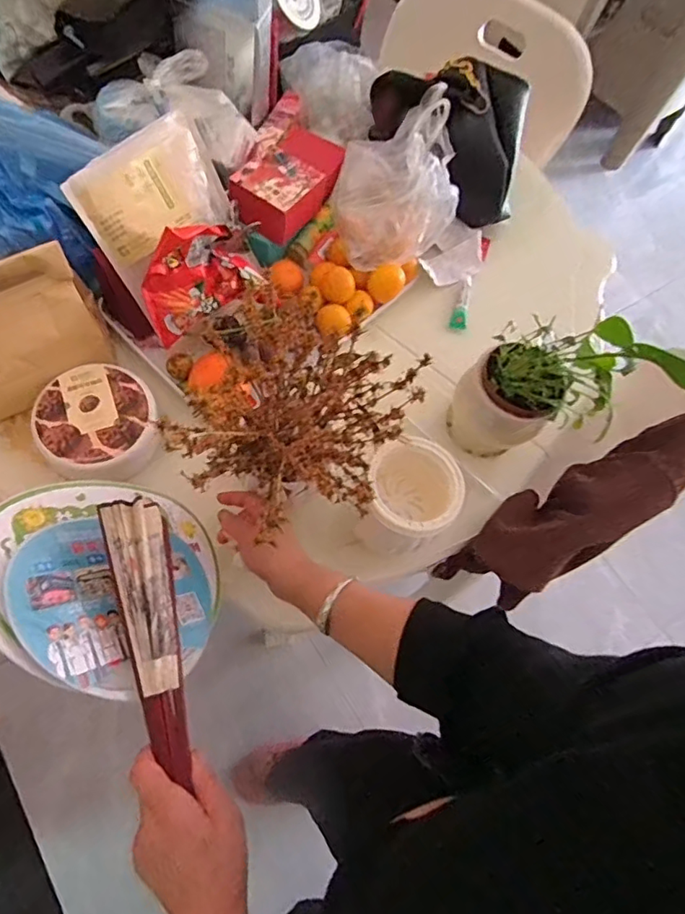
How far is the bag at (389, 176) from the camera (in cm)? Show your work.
Endpoints: (441, 84), (357, 269)
Real size ≈ 27.8 cm
Size in pixels = √((441 - 357)² + (269 - 84)²) = 203 px
Focal length ≈ 540 px
Depth = focal length × real size / size in pixels = 540 × 27.8 / 203 = 74.0 cm
